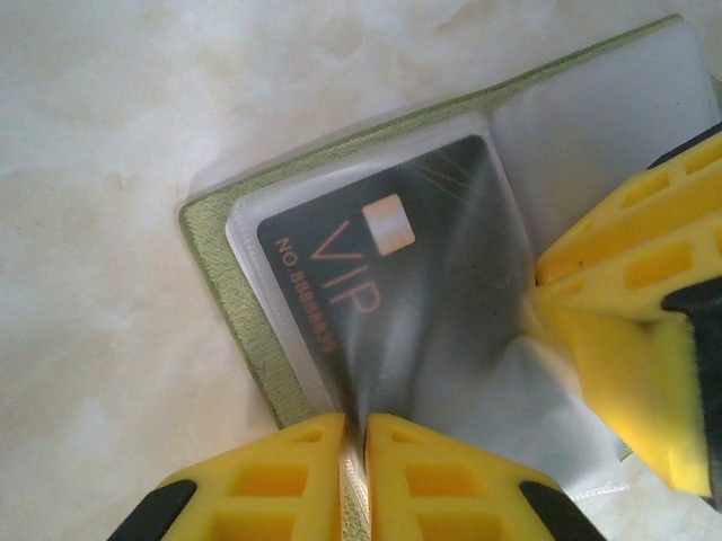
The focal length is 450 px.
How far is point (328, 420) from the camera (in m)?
0.085
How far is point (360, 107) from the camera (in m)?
0.105
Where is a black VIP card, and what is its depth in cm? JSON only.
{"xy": [397, 267], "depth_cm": 9.5}
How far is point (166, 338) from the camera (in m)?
0.090
